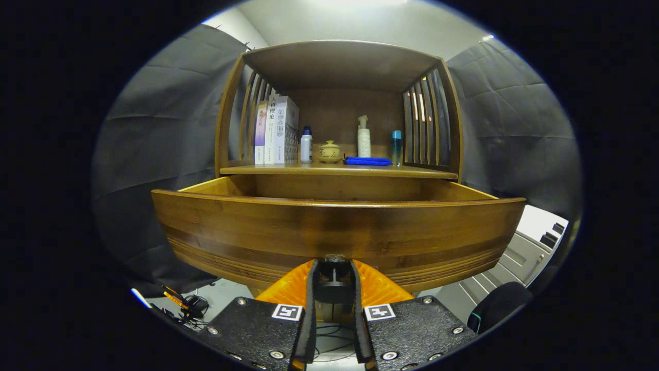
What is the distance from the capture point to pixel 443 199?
1.054 feet

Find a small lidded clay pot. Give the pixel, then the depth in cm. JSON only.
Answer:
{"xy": [329, 152], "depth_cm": 52.3}

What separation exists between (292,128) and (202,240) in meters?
0.505

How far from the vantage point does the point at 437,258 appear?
148mm

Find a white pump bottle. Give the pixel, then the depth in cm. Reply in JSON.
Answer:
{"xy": [364, 136], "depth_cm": 54.3}

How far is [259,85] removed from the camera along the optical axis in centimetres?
39.7

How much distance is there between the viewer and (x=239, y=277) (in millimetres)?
160

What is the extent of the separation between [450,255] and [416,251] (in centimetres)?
5.4

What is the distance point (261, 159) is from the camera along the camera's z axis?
48.0 centimetres

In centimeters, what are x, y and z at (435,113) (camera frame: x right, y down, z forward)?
(28.0, -25.0, 35.3)

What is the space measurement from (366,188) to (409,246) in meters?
0.294

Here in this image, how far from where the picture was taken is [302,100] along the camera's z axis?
1.918 ft

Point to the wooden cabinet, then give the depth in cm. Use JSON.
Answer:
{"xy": [340, 67], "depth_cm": 38.4}

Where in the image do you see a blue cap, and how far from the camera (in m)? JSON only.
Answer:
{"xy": [307, 130], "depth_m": 0.511}

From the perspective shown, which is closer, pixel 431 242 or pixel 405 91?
pixel 431 242

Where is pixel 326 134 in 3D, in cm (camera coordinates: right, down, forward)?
(-2.8, -25.9, 62.7)

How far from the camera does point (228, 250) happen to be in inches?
6.04

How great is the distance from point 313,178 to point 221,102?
32.7 centimetres

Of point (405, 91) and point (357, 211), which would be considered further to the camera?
point (405, 91)

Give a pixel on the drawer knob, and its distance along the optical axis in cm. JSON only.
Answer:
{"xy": [334, 257], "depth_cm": 14.5}

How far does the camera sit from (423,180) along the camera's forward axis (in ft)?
1.370

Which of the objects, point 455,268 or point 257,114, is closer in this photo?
point 455,268
